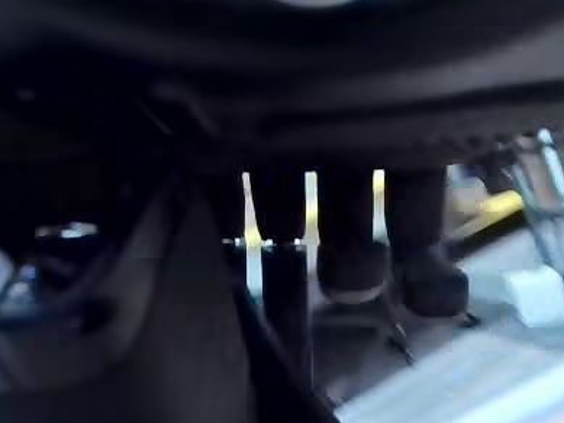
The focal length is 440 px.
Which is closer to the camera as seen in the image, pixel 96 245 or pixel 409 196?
pixel 96 245

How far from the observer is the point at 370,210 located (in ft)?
0.39

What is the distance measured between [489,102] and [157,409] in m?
0.06

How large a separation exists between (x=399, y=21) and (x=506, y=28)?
0.039ft

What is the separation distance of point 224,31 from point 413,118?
25mm

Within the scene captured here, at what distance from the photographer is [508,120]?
5.8cm

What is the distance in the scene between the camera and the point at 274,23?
0.05m

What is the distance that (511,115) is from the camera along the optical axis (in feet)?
0.19

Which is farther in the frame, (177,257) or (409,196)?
(409,196)

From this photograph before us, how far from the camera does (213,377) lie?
6.8cm

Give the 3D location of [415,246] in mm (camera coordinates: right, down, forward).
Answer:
(37, 10, 122)

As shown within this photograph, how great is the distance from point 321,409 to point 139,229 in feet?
0.20

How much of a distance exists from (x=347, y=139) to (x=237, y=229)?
5.4 centimetres

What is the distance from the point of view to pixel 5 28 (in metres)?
0.05

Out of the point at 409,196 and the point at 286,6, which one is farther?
the point at 409,196

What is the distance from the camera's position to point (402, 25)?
0.156 feet

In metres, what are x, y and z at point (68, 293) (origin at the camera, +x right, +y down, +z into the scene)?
(-0.024, 0.009, 0.049)

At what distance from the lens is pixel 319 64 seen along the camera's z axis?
0.05 metres

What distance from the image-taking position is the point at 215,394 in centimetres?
6.9

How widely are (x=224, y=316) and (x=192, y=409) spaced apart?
15 mm

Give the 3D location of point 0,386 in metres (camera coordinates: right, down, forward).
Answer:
(-0.035, 0.022, 0.053)
